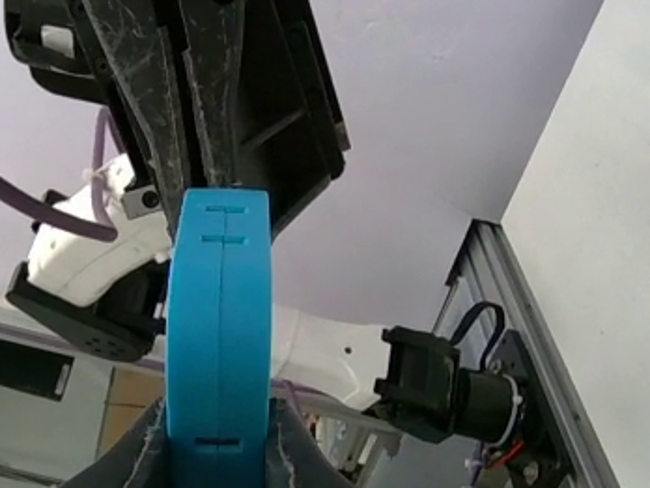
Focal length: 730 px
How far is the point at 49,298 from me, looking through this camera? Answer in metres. Close to 0.517 metres.
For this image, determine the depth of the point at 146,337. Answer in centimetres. The point at 146,337 sits about 56.7 centimetres away.
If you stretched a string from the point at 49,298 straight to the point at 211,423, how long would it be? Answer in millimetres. About 445 millimetres.
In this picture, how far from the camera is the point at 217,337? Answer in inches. Maybe 4.3 inches.
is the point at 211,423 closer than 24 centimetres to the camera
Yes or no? yes
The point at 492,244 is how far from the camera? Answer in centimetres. It's roughly 89.0 centimetres from the lens.
